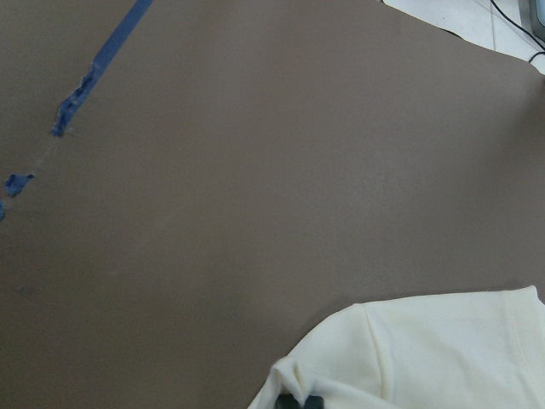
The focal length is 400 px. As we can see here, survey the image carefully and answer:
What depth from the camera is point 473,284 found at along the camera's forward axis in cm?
26.1

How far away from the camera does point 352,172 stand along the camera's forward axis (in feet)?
0.902

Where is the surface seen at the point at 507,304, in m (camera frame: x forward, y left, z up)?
(0.261, -0.155, -0.065)

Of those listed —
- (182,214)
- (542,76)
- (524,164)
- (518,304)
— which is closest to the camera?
(182,214)

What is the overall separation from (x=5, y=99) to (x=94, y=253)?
10.9 cm

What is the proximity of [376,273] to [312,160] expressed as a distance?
85 millimetres

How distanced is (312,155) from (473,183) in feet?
0.431

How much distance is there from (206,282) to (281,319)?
0.148ft

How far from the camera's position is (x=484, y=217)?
0.953 ft

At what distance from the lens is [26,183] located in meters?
0.209

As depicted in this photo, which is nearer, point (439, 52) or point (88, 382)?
point (88, 382)

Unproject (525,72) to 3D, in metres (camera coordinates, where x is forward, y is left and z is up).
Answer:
(0.391, -0.251, 0.134)

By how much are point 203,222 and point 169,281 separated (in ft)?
0.127

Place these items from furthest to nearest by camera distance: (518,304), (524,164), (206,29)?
(524,164)
(206,29)
(518,304)

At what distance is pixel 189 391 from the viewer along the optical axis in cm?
18.7

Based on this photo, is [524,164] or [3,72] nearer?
[3,72]

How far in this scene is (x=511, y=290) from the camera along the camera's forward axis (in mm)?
267

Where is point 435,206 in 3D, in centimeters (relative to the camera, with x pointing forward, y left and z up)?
(28.2, -11.6, 0.0)

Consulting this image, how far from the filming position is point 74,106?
0.237 m

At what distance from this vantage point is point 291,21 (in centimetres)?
32.8

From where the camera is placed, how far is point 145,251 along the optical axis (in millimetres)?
211

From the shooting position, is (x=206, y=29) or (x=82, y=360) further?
(x=206, y=29)

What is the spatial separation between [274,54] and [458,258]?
20.0cm
